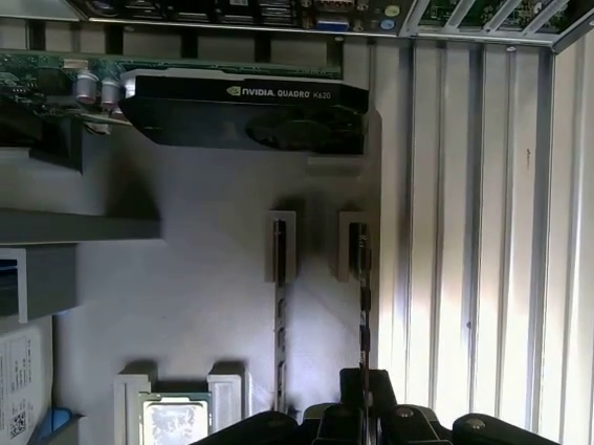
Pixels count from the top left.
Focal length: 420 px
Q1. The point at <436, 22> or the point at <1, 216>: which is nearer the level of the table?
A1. The point at <436, 22>.

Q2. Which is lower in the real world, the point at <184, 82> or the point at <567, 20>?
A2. The point at <567, 20>.

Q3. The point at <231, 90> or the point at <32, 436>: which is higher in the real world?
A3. The point at <231, 90>.

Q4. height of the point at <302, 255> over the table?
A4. Approximately 0.0 in.

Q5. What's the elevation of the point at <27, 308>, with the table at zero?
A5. Approximately 1.4 in.

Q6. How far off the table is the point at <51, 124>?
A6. Approximately 0.7 in.

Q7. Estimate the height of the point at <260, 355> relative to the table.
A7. Approximately 0.0 in.

